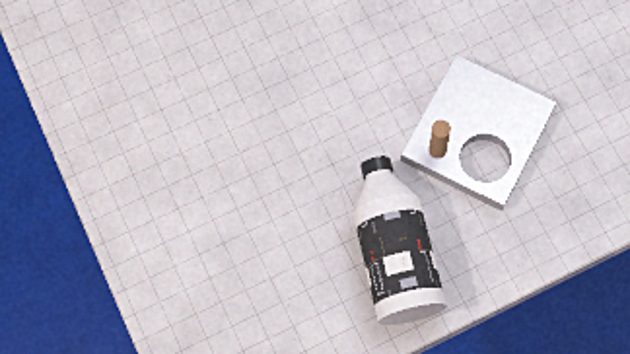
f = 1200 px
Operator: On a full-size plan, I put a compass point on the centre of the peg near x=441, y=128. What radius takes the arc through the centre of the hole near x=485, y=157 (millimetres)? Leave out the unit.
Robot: 47
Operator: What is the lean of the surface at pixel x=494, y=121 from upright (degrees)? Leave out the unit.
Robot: 90
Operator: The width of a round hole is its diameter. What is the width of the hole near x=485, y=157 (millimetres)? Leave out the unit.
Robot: 51
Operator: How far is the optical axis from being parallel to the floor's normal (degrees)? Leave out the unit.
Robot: 19
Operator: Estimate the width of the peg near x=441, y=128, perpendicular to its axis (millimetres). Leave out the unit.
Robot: 18
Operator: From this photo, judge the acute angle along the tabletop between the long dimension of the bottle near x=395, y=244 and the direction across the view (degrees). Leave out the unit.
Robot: 78
